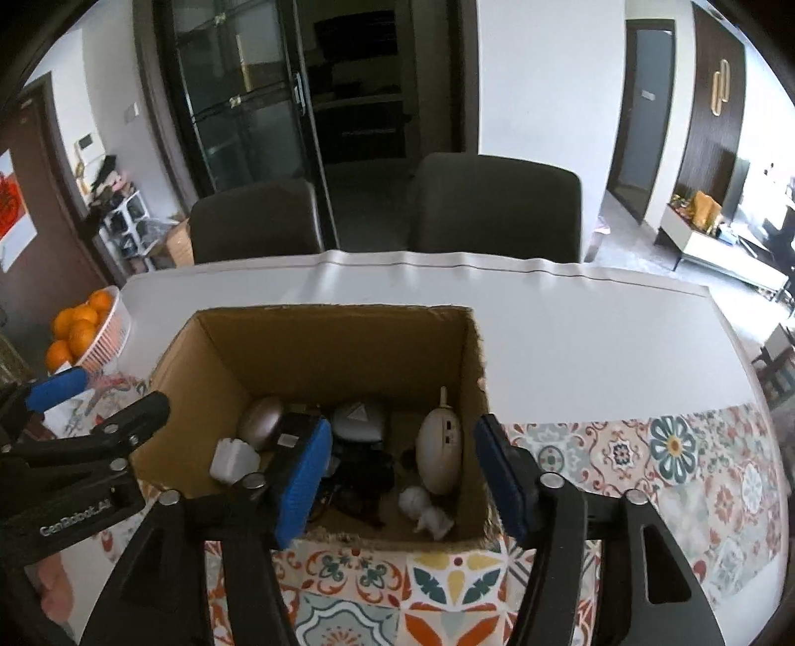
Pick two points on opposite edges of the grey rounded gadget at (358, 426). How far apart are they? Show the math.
Real span ≈ 3.7 cm
Endpoints: (358, 401), (358, 443)
Apparent span = 443 − 401 = 42 px
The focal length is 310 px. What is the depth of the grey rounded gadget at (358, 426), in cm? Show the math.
Distance = focal length × real span ÷ apparent span = 310 × 3.7 ÷ 42 = 27.3 cm
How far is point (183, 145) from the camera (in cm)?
107.4
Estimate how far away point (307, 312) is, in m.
0.213
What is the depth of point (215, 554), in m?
0.217
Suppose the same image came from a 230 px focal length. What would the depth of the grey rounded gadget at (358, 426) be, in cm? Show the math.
Distance = focal length × real span ÷ apparent span = 230 × 3.7 ÷ 42 = 20.3 cm
